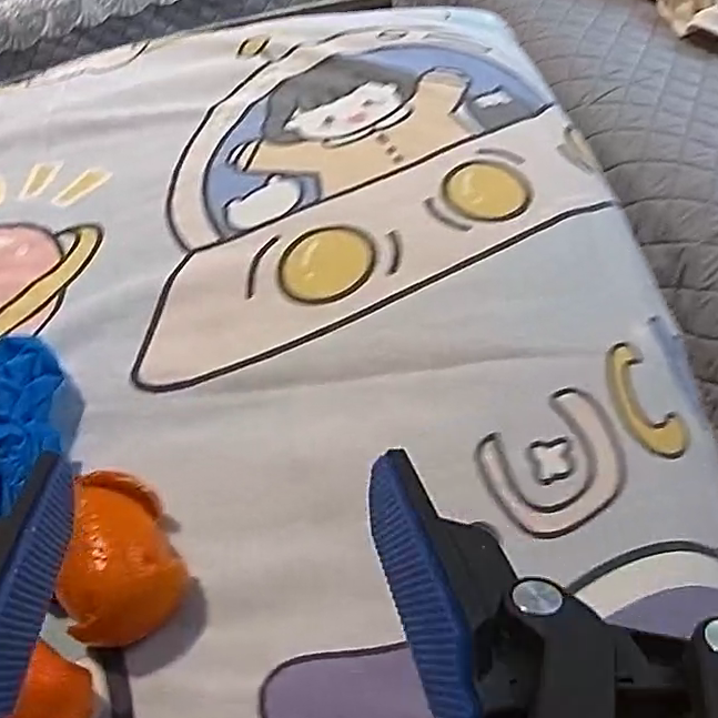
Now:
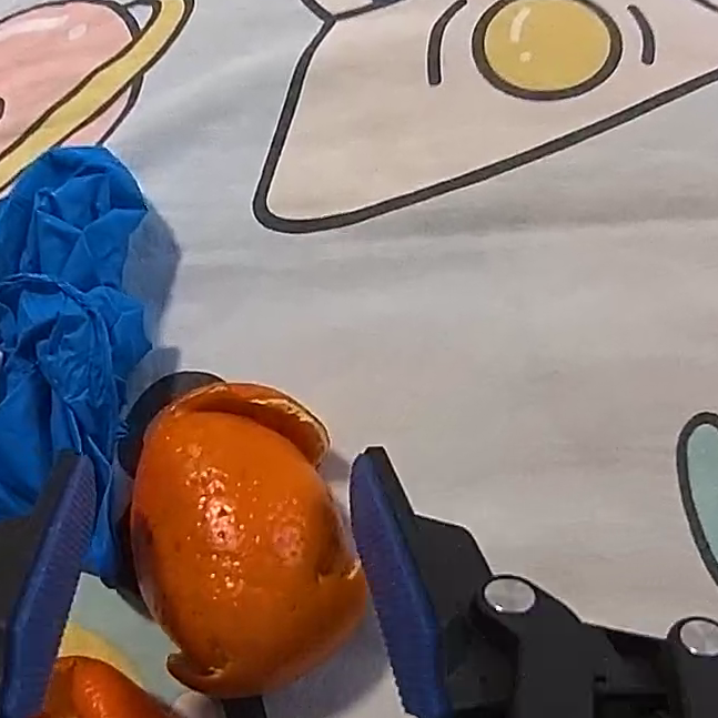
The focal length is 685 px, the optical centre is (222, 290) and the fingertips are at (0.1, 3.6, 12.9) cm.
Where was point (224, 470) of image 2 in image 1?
[99, 515]
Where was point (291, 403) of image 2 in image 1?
[142, 483]
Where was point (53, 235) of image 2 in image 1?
[6, 389]
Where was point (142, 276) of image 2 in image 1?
[60, 419]
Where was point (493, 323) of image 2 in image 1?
[267, 441]
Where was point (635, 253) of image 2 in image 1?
[360, 395]
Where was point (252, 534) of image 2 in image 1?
[116, 554]
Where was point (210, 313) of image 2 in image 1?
[101, 440]
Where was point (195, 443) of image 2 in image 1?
[85, 501]
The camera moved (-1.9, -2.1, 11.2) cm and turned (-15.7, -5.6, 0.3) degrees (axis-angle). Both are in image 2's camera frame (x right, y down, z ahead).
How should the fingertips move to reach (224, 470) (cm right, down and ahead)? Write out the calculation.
Match in image 1: (99, 515)
Lens distortion: too large to triangulate
Depth by eye ≈ 12.4 cm
Right of the camera = (x − centre x) × depth / focal length = (224 − 222) × 12.4 / 685 = 0.0 cm
Down from the camera = (y − centre y) × depth / focal length = (470 − 290) × 12.4 / 685 = 3.3 cm
Offset = (right, down, depth) − fingertips = (0.0, 3.3, 12.4) − (0.1, 3.6, 12.9) = (-0.1, -0.3, -0.5) cm
Between the fingers? yes
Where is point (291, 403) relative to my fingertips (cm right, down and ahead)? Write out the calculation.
Match in image 1: (142, 483)
Lens distortion: too large to triangulate
Depth by eye ≈ 13.6 cm
Right of the camera = (x − centre x) × depth / focal length = (291 − 222) × 13.6 / 685 = 1.4 cm
Down from the camera = (y − centre y) × depth / focal length = (403 − 290) × 13.6 / 685 = 2.2 cm
Offset = (right, down, depth) − fingertips = (1.4, 2.2, 13.6) − (0.1, 3.6, 12.9) = (1.3, -1.4, 0.7) cm
Between the fingers? maybe
